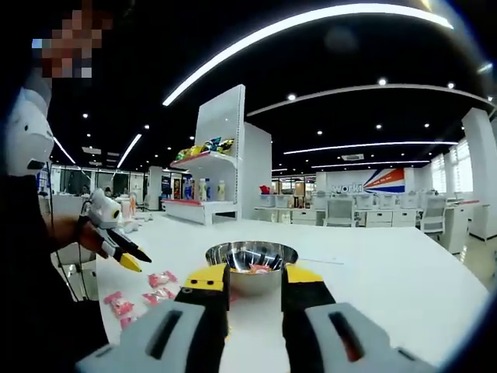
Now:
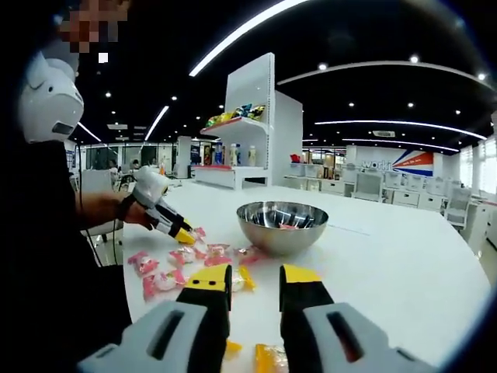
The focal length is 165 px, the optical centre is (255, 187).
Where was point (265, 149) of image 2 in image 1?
[235, 183]
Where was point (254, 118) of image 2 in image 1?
[223, 152]
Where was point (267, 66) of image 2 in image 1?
[237, 98]
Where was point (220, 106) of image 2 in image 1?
[191, 138]
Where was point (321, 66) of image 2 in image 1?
[290, 96]
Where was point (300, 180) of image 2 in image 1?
[271, 211]
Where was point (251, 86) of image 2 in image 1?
[221, 118]
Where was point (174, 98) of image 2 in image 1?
[147, 126]
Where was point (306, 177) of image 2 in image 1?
[276, 208]
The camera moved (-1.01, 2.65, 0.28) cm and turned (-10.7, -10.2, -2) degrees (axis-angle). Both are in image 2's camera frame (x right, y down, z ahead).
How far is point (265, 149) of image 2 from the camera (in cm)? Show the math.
Same point in image 1: (235, 183)
Lens distortion: small
Without the rotation = (235, 183) rotated by (10.7, 10.2, 2) degrees = (265, 152)
Parallax in y = 152 − 149 = 3 px, too small to triangulate
Estimated depth ≈ 135.4 cm
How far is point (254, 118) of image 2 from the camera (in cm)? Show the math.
Same point in image 1: (223, 152)
Lens distortion: small
Without the rotation = (223, 152) rotated by (10.7, 10.2, 2) degrees = (254, 118)
Parallax in x = 254 − 254 = 0 px, too small to triangulate
Estimated depth ≈ 130.0 cm
